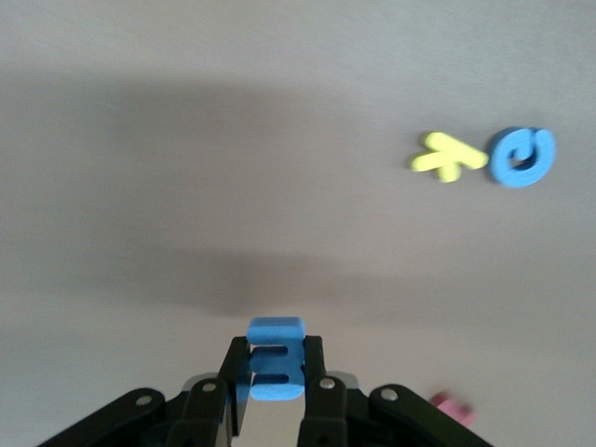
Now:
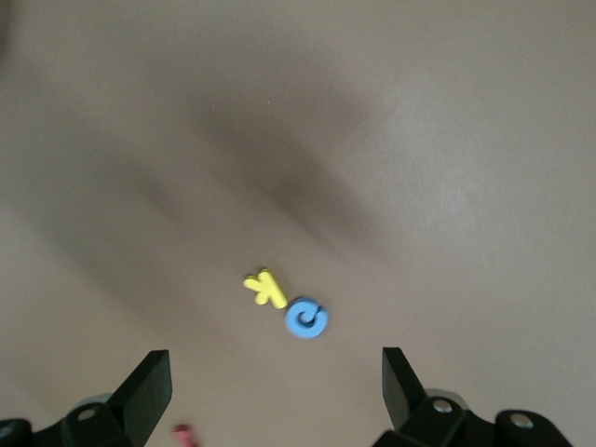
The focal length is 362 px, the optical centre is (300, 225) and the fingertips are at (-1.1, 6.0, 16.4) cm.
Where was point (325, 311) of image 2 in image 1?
[544, 129]
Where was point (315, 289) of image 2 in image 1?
[510, 109]
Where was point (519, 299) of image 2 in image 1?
out of view
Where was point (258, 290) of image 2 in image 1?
[437, 165]
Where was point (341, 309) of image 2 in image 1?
[563, 115]
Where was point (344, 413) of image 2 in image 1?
out of view
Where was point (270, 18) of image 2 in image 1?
out of view
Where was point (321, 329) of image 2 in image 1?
[552, 154]
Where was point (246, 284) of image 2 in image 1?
[417, 168]
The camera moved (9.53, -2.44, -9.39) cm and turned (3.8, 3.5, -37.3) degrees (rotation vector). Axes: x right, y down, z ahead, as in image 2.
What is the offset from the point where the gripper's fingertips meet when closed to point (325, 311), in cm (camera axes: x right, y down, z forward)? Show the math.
Same point in image 1: (544, 129)
Lens distortion: small
With the camera's turn undone = (544, 129) rotated by (-3.8, -3.5, 37.3) degrees = (515, 309)
Disparity in x = 515 - 325 = 190 px
Pixels from centre = 515 - 300 = 215 px
Depth = (focal length * move right - pixels from centre * move ahead) / disparity = (362 * 9.53 - 215 * (-9.39)) / 190 = (3449.86 - (-2018.85)) / 190 = 5468.71 / 190 = 28.8 cm
Right of the camera = (x - centre x) * depth / focal length = (325 - 300) * 28.8 / 362 = 2.0 cm
Down from the camera = (y - centre y) * depth / focal length = (311 - 225) * 28.8 / 362 = 6.8 cm
Offset = (right, down, depth) - fingertips = (2.0, 6.8, 28.8) - (-1.1, 6.0, 16.4) = (3.1, 0.8, 12.4) cm
Between the fingers? no
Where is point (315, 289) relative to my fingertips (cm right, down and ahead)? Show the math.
Same point in image 1: (510, 109)
Lens distortion: small
With the camera's turn undone = (510, 109) rotated by (-3.8, -3.5, 37.3) degrees = (500, 274)
Disparity in x = 500 - 315 = 185 px
Pixels from centre = 500 - 300 = 200 px
Depth = (focal length * move right - pixels from centre * move ahead) / disparity = (362 * 9.53 - 200 * (-9.39)) / 185 = (3449.86 - (-1878)) / 185 = 5327.86 / 185 = 28.8 cm
Right of the camera = (x - centre x) * depth / focal length = (315 - 300) * 28.8 / 362 = 1.2 cm
Down from the camera = (y - centre y) * depth / focal length = (289 - 225) * 28.8 / 362 = 5.1 cm
Offset = (right, down, depth) - fingertips = (1.2, 5.1, 28.8) - (-1.1, 6.0, 16.4) = (2.3, -0.9, 12.4) cm
Between the fingers? no
